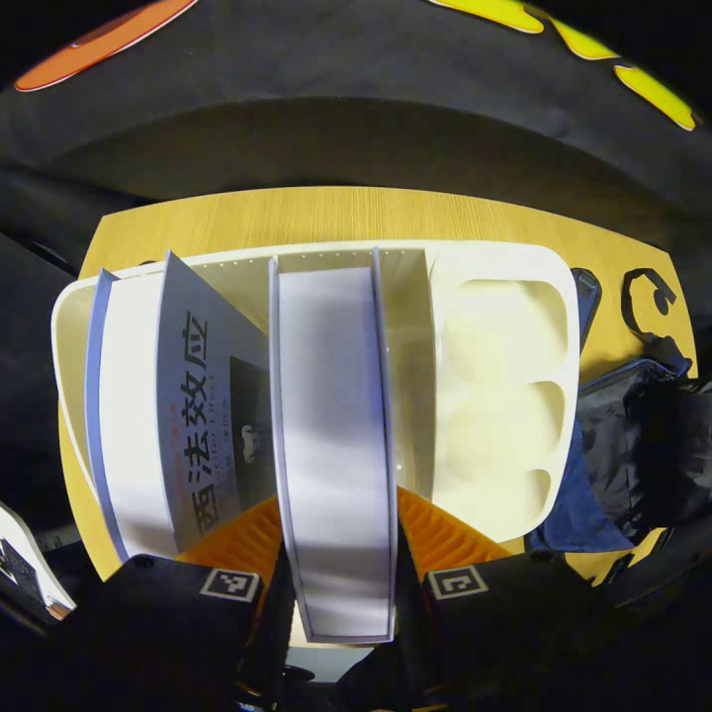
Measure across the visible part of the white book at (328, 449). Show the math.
Actual span ≈ 3.8 cm
Opposite edges: (275, 453), (390, 445)
Span in pixels = sqrt((390 - 275)^2 + (453 - 445)^2) = 115 px
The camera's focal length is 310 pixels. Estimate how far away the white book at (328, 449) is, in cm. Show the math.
Depth = focal length * actual span / span in pixels = 310 * 3.8 / 115 = 10.2 cm
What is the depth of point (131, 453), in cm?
9.5
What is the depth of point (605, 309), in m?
0.34
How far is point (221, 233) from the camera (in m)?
0.36
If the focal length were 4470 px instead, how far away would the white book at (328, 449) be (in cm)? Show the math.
Depth = focal length * actual span / span in pixels = 4470 * 3.8 / 115 = 147.7 cm
